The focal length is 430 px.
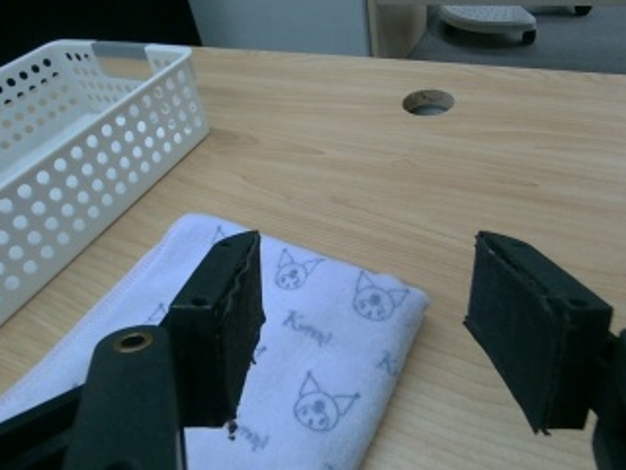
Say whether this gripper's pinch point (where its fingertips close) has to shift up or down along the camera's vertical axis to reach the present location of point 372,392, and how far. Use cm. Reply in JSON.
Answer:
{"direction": "down", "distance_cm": 6.4}

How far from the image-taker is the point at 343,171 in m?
0.351

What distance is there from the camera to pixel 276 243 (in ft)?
0.843

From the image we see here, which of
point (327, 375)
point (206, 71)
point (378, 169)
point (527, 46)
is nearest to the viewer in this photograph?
point (327, 375)

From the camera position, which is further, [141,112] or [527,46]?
[527,46]

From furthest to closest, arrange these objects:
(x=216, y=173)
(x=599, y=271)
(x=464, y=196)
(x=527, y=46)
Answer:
1. (x=527, y=46)
2. (x=216, y=173)
3. (x=464, y=196)
4. (x=599, y=271)

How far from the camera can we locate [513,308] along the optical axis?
0.264ft

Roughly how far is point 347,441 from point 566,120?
31.8 centimetres

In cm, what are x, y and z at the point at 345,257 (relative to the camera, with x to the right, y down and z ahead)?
(2.2, 1.5, 28.5)

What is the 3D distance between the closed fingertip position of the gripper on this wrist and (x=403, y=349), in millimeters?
112

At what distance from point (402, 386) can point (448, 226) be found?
0.394 feet

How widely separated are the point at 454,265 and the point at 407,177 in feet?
0.309

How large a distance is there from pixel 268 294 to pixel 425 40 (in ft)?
6.069

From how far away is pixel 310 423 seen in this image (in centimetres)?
18.7

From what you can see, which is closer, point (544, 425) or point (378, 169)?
point (544, 425)

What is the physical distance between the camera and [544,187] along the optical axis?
0.977 ft

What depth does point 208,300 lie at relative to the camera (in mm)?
72

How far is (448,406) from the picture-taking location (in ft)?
0.674

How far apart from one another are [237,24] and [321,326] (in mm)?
1640

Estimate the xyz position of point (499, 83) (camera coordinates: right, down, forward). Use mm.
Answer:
(182, -147, 404)

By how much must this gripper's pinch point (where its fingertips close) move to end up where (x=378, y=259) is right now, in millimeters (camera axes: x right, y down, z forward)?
(30, 8, 167)

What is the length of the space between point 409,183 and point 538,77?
19.9 centimetres

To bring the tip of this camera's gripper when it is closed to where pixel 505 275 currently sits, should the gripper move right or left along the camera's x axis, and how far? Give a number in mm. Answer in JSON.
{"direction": "right", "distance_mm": 25}

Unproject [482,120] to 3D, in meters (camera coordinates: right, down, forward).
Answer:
(0.149, -0.101, 0.367)

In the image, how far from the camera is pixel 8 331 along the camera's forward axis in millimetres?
294

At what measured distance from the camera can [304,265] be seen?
0.242m
